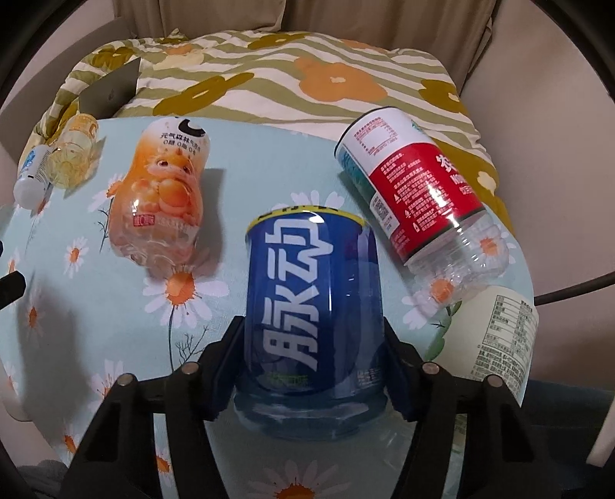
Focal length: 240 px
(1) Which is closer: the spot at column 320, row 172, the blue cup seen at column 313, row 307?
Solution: blue cup seen at column 313, row 307
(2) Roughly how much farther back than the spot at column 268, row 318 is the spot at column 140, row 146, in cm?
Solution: 2.8
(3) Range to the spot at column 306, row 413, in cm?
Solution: 6.9
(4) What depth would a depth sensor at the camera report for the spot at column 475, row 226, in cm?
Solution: 10.5
